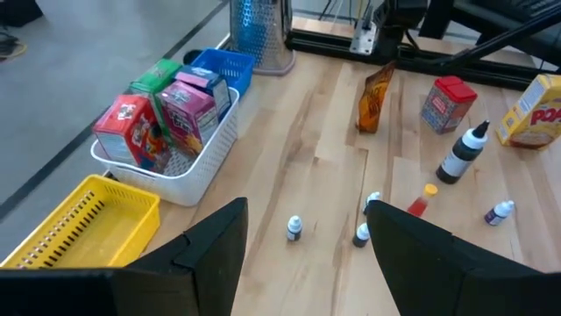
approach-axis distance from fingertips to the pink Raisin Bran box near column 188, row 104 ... 27.5 cm
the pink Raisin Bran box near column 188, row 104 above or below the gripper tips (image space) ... above
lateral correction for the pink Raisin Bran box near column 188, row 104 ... left: 13.5 cm
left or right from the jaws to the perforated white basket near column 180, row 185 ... left
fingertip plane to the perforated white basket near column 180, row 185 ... 22.6 cm
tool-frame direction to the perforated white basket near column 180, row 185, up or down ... down
